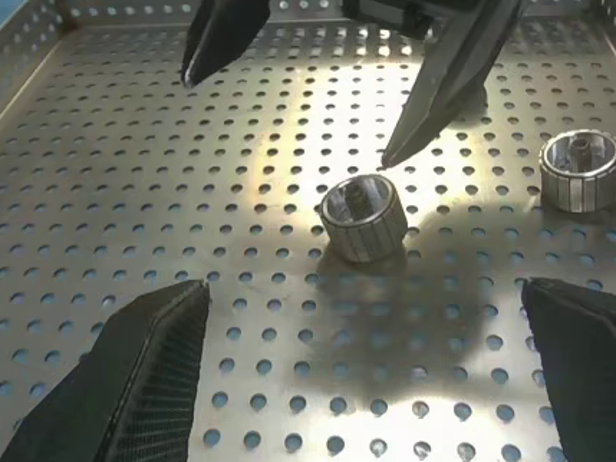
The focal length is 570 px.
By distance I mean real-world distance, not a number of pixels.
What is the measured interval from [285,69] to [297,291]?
18.8cm

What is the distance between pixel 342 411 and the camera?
0.203 meters

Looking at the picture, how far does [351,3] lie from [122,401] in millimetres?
205

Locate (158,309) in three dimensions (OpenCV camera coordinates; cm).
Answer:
(-2.3, 1.2, 8.4)

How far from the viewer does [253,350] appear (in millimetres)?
224

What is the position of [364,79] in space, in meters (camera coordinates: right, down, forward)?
(0.035, -0.095, 0.356)

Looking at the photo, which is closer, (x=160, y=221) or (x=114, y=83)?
(x=160, y=221)

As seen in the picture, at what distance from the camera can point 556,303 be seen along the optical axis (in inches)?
3.48

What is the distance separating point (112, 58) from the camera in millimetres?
411

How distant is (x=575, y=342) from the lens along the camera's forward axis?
0.274 feet

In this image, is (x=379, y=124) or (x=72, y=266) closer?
(x=72, y=266)

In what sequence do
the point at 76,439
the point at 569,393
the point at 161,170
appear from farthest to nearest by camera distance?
the point at 161,170 → the point at 569,393 → the point at 76,439

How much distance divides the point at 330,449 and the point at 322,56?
0.270 meters

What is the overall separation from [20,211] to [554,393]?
29.1cm

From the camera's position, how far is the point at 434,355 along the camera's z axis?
21.4 centimetres

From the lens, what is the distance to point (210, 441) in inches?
7.89

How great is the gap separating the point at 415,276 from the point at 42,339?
164 mm

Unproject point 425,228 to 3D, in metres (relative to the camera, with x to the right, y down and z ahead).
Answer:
(0.055, -0.001, 0.260)

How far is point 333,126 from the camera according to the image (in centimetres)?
32.4

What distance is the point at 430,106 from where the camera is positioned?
174 millimetres

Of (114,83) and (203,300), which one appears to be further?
(114,83)

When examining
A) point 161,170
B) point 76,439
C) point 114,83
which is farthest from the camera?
point 114,83
